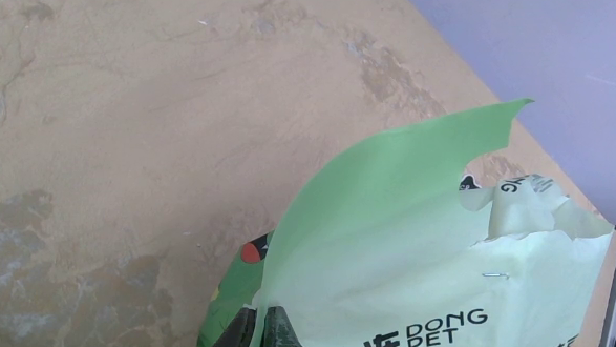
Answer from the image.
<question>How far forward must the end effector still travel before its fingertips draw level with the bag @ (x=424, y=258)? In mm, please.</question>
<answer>Approximately 22 mm</answer>
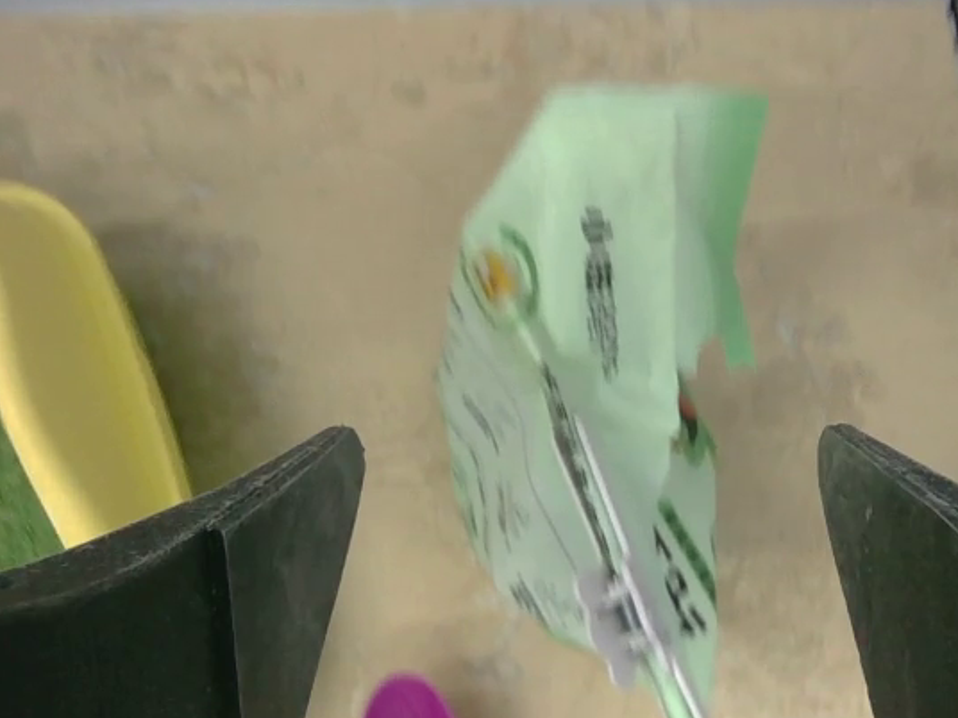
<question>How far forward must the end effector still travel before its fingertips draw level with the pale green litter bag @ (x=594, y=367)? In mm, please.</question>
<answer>Approximately 112 mm</answer>
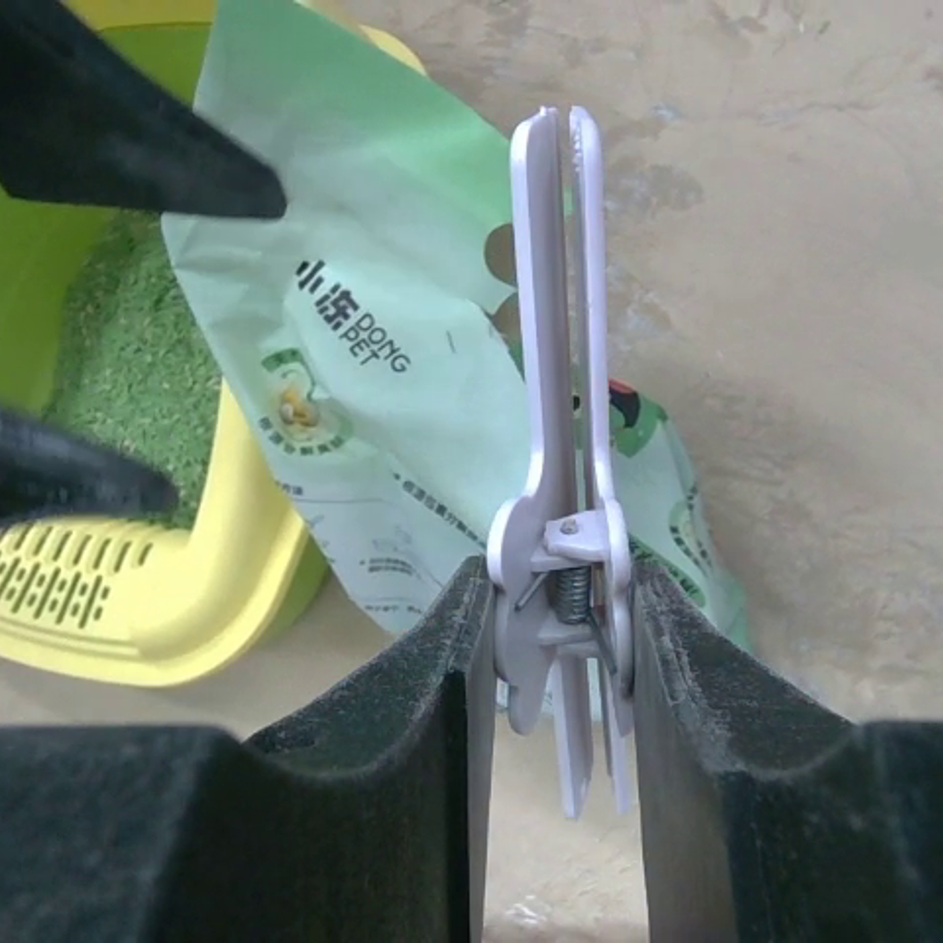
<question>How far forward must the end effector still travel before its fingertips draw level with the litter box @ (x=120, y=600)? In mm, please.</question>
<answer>Approximately 122 mm</answer>
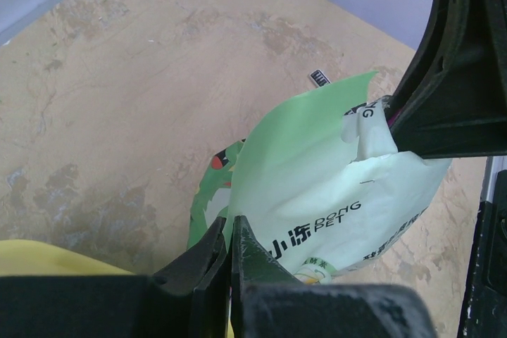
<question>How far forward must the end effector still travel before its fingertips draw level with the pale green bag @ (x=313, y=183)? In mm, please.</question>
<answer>Approximately 24 mm</answer>
